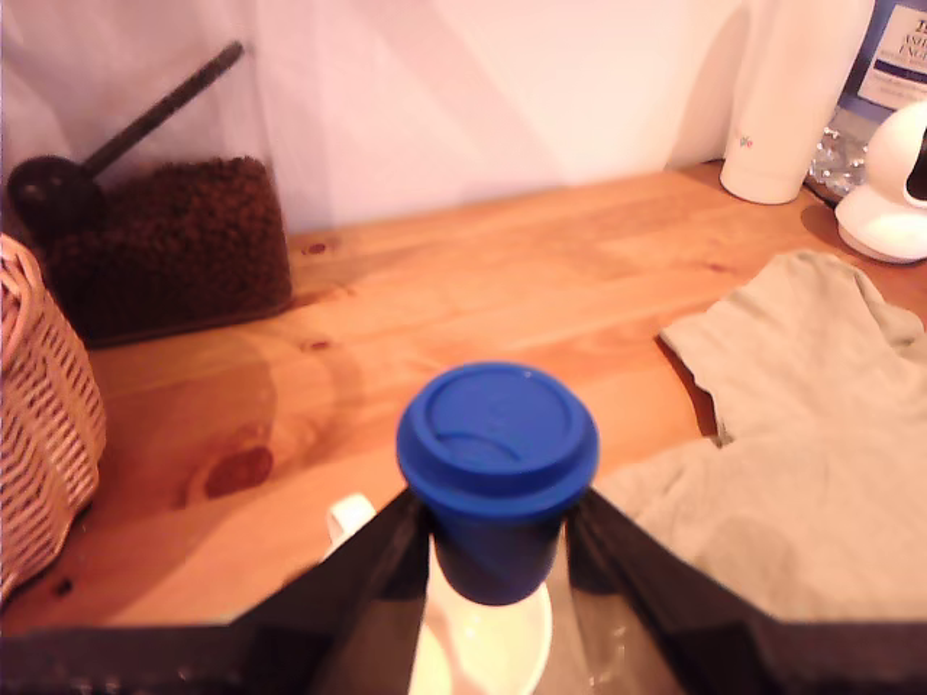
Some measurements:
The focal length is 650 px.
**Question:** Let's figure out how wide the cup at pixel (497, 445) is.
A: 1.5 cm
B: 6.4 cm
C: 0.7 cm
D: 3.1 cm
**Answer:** D: 3.1 cm

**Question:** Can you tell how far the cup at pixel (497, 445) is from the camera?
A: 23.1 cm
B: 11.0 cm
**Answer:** B: 11.0 cm

